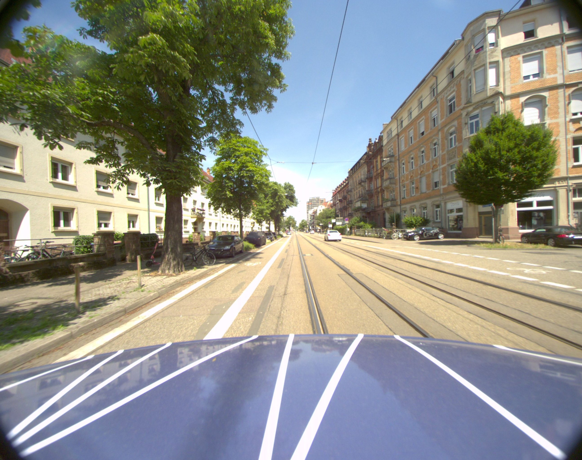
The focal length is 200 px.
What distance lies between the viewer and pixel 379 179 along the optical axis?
41.4m

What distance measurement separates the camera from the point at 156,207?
21628mm

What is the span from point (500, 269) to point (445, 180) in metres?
20.0

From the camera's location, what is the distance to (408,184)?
101 feet

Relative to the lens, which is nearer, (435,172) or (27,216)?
(27,216)

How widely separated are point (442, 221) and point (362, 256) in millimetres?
18713

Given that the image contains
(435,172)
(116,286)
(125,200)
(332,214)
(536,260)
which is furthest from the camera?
(332,214)

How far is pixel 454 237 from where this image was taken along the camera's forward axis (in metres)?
22.2

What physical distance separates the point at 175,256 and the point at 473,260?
12.5 meters

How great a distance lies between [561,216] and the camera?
1683 centimetres

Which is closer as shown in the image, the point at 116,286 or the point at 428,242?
the point at 116,286

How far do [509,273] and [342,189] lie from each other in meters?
70.4

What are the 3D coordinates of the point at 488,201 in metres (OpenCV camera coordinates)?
(14.09, -2.22, 14.66)

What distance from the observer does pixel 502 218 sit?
18404 mm

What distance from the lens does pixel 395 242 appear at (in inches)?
810

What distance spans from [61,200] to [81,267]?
8396 millimetres

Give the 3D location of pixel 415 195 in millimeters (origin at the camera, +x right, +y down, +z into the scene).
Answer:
(17675, -5222, 29211)

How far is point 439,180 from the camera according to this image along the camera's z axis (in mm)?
24303

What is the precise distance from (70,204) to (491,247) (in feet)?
90.5

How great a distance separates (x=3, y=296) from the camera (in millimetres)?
5713

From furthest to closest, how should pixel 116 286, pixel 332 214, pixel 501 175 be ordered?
pixel 332 214 → pixel 501 175 → pixel 116 286

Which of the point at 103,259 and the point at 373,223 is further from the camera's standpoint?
the point at 373,223

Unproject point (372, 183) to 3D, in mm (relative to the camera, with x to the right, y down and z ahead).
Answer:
(17876, -10777, 45476)
